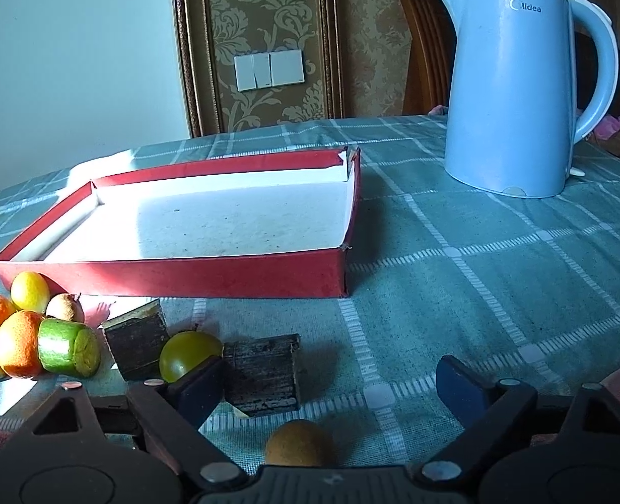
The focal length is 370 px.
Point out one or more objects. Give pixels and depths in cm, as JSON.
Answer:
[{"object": "table", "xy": [511, 258], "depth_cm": 24.9}]

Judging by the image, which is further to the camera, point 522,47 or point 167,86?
point 167,86

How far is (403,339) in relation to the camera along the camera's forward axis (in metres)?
0.19

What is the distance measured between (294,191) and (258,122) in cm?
61.6

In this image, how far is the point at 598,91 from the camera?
305 mm

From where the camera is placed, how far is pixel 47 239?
0.33m

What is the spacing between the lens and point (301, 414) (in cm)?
16.0

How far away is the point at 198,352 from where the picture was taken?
16.0 cm

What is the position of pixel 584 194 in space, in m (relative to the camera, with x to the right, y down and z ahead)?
(0.311, -0.071, 0.343)

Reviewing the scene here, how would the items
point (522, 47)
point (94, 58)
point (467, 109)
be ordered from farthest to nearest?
point (94, 58)
point (467, 109)
point (522, 47)

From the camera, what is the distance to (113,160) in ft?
1.98

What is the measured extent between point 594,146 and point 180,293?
702mm

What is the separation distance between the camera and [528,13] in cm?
25.8

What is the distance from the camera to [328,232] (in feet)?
0.96

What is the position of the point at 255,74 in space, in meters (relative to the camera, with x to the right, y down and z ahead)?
(-0.137, -0.435, 0.845)

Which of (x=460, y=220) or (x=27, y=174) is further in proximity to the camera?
(x=27, y=174)

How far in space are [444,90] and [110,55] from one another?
0.90m

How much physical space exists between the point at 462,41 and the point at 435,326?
0.31 meters
